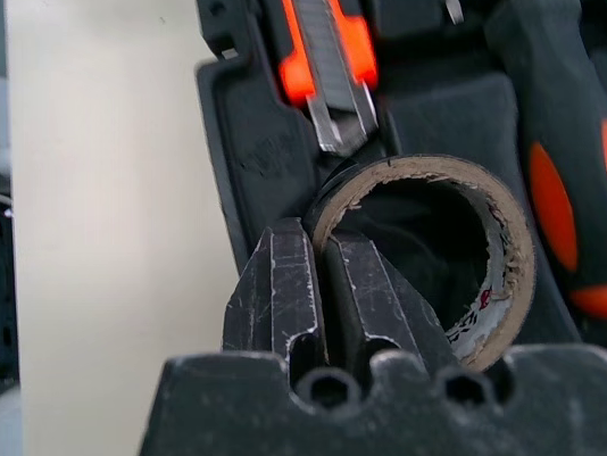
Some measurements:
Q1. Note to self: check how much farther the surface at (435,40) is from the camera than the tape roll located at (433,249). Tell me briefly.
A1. Depth difference is 0.9 inches.

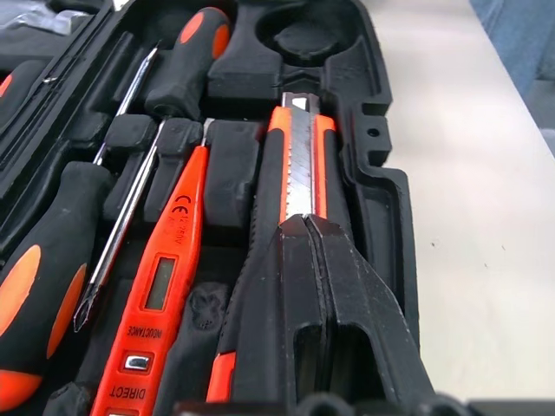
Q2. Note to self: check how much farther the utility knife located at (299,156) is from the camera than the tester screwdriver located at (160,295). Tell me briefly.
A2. Depth difference is 0.9 inches.

